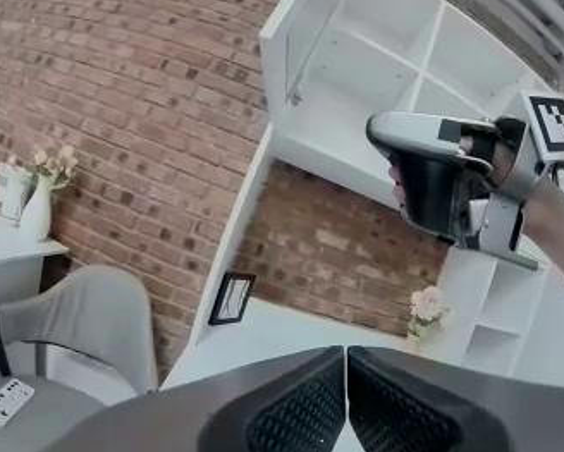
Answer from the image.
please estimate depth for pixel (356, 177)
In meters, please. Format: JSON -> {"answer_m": 0.637}
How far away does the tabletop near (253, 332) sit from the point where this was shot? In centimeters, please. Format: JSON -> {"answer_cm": 75.2}
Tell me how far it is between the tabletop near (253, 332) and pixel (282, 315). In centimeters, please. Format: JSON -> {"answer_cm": 10.4}
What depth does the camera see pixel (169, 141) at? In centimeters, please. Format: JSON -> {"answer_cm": 84.1}
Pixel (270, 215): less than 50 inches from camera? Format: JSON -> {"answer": true}
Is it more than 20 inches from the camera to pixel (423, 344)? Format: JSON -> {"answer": true}
